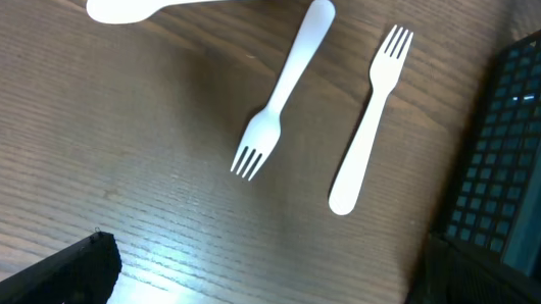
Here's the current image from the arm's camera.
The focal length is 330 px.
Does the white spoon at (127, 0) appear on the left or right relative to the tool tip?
left
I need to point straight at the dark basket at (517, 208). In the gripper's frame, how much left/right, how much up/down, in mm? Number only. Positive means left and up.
[-159, -63]
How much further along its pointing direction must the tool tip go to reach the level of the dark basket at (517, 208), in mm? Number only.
97
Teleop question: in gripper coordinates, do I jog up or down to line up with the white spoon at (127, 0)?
up
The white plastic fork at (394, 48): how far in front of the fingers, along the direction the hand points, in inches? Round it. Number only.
9
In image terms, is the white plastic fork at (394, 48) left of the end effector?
no
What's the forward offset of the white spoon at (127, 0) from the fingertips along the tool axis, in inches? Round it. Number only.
8
